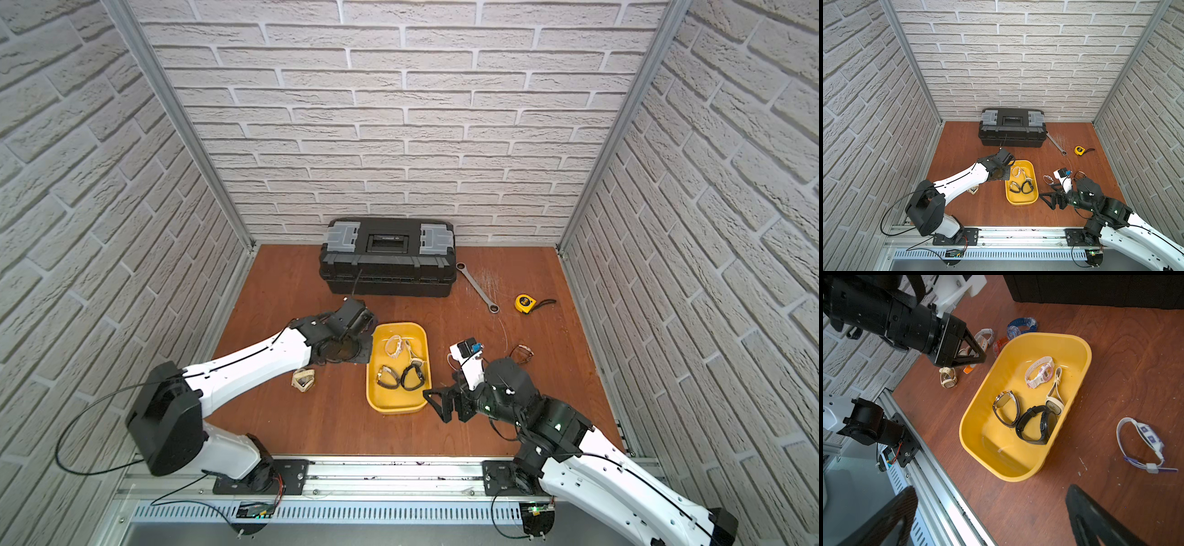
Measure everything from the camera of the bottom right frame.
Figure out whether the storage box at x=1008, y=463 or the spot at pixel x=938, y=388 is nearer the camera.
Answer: the storage box at x=1008, y=463
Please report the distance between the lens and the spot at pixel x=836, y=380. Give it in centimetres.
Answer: 49.3 centimetres
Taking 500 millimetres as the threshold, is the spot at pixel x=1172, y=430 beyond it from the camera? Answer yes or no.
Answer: no
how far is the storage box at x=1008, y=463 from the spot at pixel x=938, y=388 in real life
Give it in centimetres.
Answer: 31.5 centimetres
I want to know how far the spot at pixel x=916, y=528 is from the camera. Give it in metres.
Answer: 0.304 metres
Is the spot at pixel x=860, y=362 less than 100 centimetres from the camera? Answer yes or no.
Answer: yes
